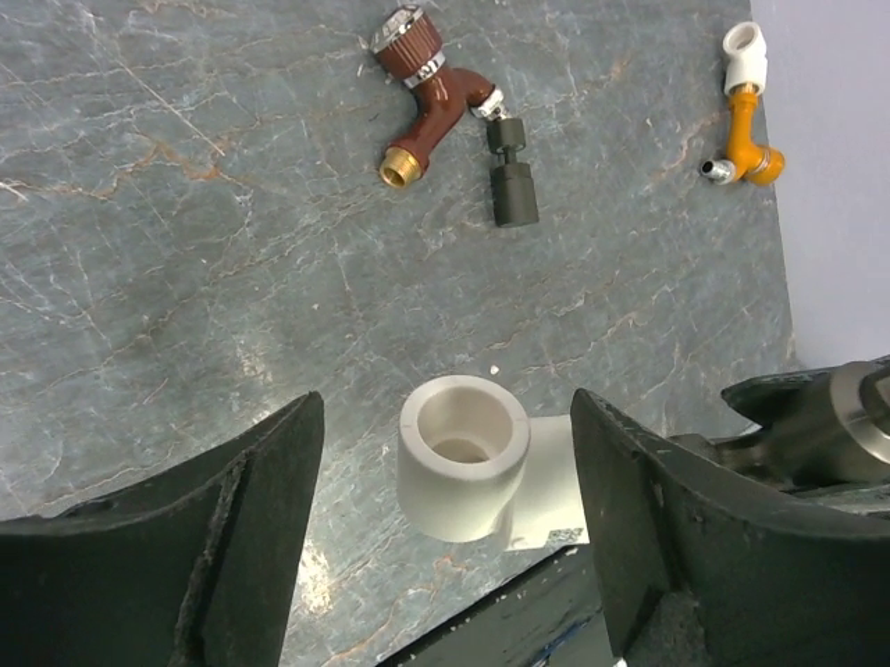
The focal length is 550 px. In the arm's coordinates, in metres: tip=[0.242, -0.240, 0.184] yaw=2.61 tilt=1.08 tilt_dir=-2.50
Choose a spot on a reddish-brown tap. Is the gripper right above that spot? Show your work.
Reddish-brown tap: at (424, 92)
Spot straight below the gripper: (427, 401)
Gap right in the picture ≈ 0.087 m
Gap up in the picture ≈ 0.180 m
Picture right, in the arm's axes = (cos(yaw), sin(yaw)) = (cos(2.61), sin(2.61)) = (-0.862, 0.507)
Picture up, in the arm's axes = (-sin(yaw), cos(yaw)) = (-0.507, -0.862)
Move = gap right · picture right + gap up · picture up = 0.087 · (-0.862, 0.507) + 0.180 · (-0.507, -0.862) = (-0.166, -0.111) m
Target = tip + move = (0.242, -0.240) + (-0.166, -0.111) = (0.076, -0.351) m
Distance to move = √((-0.166)² + (-0.111)²) = 0.200 m
Lined up (within 0.02 m)? 0.200 ≥ 0.02, so no
